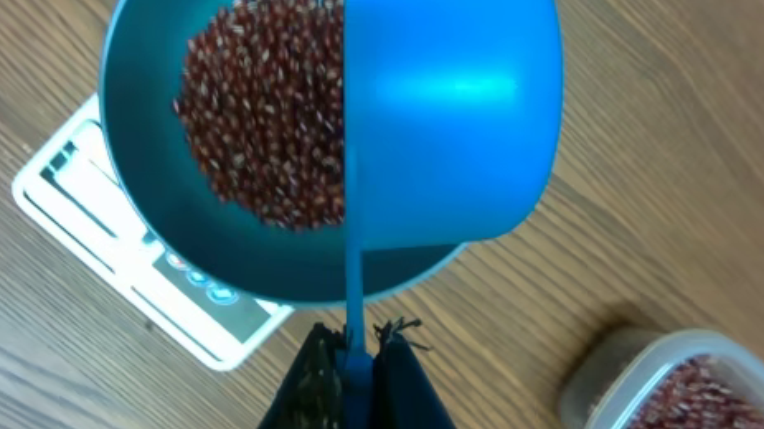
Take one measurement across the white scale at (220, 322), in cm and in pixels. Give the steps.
True size ≈ 15.4 cm
Opposite edges: (48, 141), (255, 348)
Size in the image = sqrt((255 - 48)^2 + (348 - 141)^2) = 293 px
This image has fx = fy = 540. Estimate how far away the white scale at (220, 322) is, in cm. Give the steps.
Depth = focal length * true size / size in the image = 540 * 15.4 / 293 = 28.4 cm
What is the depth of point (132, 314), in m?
0.30
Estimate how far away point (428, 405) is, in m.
0.07
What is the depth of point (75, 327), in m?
0.30
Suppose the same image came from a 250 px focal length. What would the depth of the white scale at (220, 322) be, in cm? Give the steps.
Depth = focal length * true size / size in the image = 250 * 15.4 / 293 = 13.1 cm
